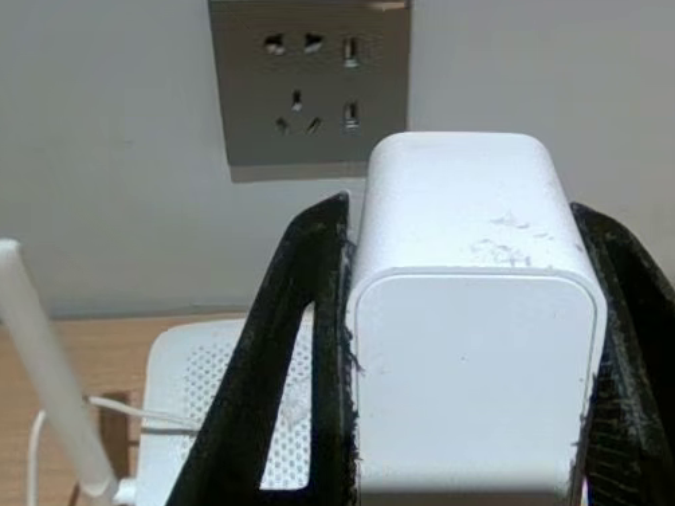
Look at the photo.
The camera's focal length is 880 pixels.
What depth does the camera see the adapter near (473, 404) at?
Its depth is about 9.1 cm.
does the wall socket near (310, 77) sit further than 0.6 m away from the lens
no
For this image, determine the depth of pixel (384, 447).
The depth is 9.5 cm.
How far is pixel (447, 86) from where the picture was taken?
It's roughly 38.8 cm from the lens.
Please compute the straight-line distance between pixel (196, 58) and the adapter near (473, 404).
Around 30.8 cm, point to point.
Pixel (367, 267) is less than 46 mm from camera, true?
no
